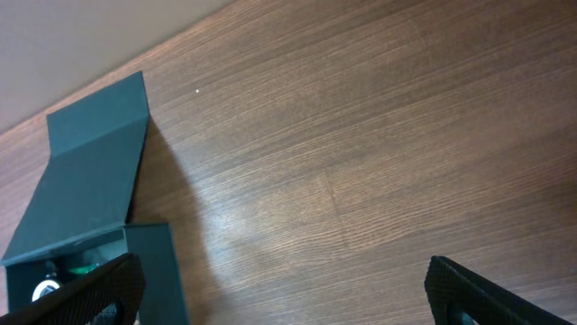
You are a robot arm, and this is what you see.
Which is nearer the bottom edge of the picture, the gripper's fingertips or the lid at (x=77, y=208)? The gripper's fingertips are nearer the bottom of the picture than the lid at (x=77, y=208).
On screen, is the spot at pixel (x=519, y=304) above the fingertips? No.
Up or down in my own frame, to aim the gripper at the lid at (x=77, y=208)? For pointing at the lid at (x=77, y=208), the required vertical shift in the gripper frame is down.
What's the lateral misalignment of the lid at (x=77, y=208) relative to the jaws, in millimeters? Laterally, the lid at (x=77, y=208) lies away from the gripper tips by 275 mm to the left.
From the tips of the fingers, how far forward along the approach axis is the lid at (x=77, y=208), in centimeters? To be level with the lid at (x=77, y=208), the gripper must still advance 24.6 cm.
